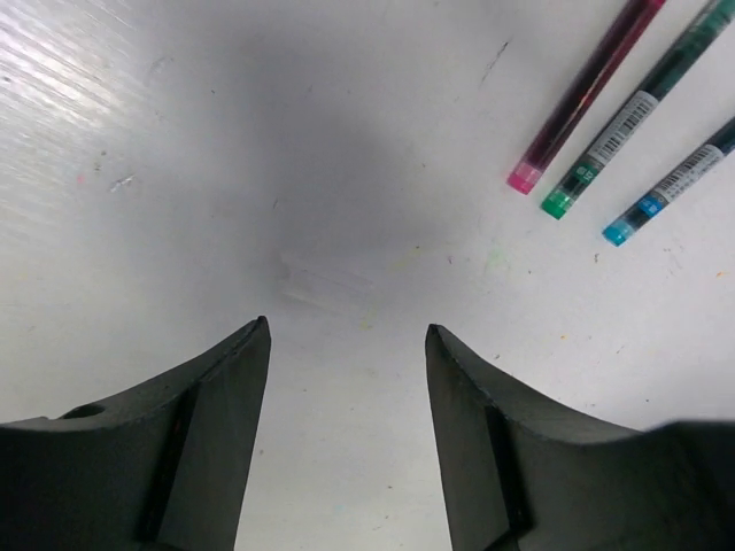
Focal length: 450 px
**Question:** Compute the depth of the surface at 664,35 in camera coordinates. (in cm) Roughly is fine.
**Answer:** 17 centimeters, roughly.

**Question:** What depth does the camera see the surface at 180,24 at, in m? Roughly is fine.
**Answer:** About 0.13 meters.

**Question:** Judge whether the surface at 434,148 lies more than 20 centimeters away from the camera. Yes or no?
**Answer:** No

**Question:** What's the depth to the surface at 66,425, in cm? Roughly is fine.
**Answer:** 6 centimeters.

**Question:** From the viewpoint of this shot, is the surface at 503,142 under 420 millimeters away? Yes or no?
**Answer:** Yes

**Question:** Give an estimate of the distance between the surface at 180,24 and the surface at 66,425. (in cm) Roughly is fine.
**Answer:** 11 centimeters or so.

